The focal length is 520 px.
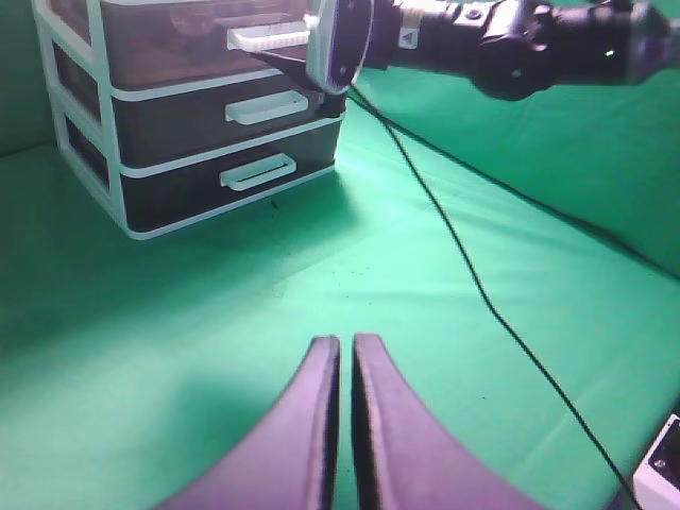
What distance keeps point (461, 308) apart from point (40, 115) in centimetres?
61.7

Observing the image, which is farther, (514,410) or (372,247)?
(372,247)

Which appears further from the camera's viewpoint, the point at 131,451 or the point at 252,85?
the point at 252,85

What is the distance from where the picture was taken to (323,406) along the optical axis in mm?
85

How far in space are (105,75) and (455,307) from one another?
464mm

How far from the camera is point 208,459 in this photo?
0.455 metres

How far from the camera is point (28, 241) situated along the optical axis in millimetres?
606

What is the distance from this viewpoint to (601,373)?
60.6cm

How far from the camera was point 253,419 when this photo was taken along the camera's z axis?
49.0 centimetres

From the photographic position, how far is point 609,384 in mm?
597

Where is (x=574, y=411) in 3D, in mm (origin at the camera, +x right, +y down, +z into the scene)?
(249, 185, 561)

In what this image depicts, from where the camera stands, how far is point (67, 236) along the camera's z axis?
2.043 ft

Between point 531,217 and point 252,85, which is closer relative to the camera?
point 252,85

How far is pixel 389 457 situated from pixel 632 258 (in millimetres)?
838

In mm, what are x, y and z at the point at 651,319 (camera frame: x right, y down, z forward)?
(410, 108, 694)

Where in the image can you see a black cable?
(480, 288)

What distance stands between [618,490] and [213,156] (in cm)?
55.8

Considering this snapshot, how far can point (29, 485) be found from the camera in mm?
415
